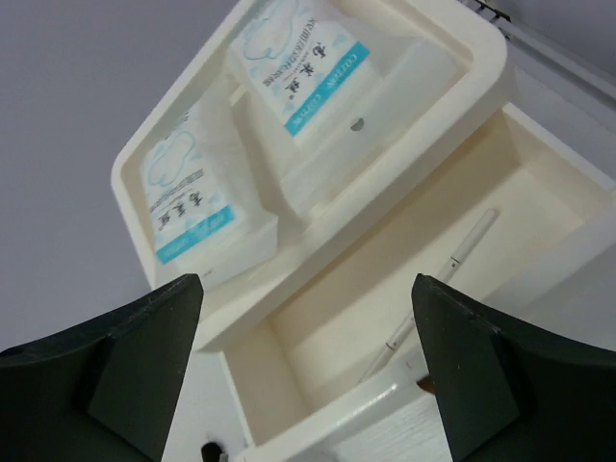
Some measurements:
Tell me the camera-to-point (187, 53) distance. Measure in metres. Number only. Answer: 0.413
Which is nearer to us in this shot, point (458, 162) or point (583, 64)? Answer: point (458, 162)
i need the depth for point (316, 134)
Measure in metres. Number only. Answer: 0.211
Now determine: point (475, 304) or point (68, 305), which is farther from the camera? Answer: point (68, 305)
